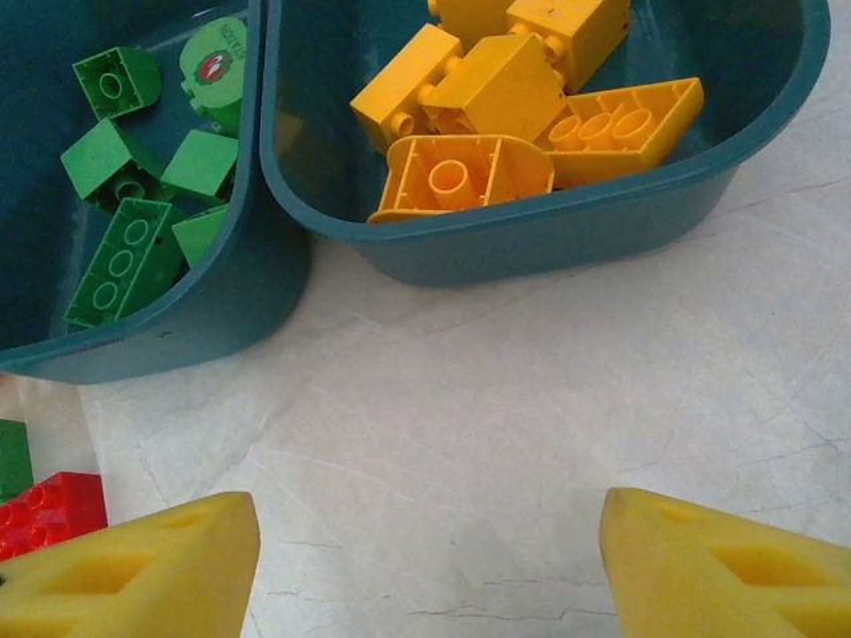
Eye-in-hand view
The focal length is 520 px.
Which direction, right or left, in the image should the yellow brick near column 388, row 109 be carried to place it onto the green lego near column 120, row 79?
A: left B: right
A

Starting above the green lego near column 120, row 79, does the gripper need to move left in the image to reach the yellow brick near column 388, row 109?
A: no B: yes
A

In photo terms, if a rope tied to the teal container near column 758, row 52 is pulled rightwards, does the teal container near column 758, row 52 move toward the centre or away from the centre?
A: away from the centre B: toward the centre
A

